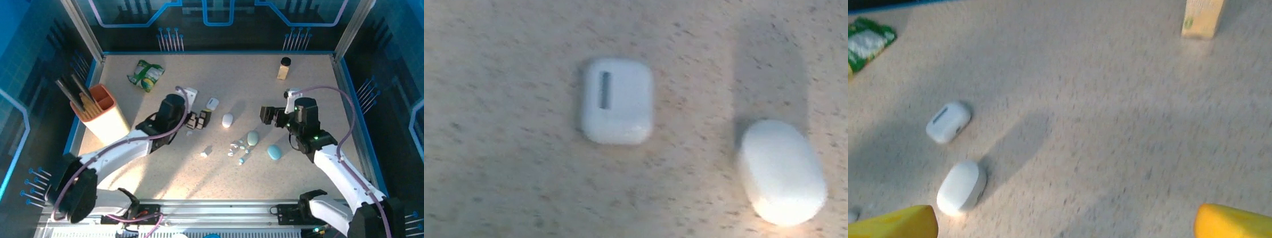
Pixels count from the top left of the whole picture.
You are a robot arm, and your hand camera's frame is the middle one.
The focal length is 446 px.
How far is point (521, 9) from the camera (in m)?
0.333
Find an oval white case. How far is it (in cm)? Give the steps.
Location: (781, 171)
Edge pixels: (761, 120), (800, 224)
Size in pixels = √((800 - 761)² + (224 - 120)²) = 111 px
Physical size ≈ 6.1 cm
Distance = focal length × physical size / size in pixels = 446 × 6.1 / 111 = 24.5 cm
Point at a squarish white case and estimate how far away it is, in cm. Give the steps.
Location: (617, 100)
Edge pixels: (581, 100), (652, 100)
Size in pixels = 652 - 581 = 71 px
Physical size ≈ 4.3 cm
Distance = focal length × physical size / size in pixels = 446 × 4.3 / 71 = 27.0 cm
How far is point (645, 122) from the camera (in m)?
0.267
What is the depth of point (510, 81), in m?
0.299
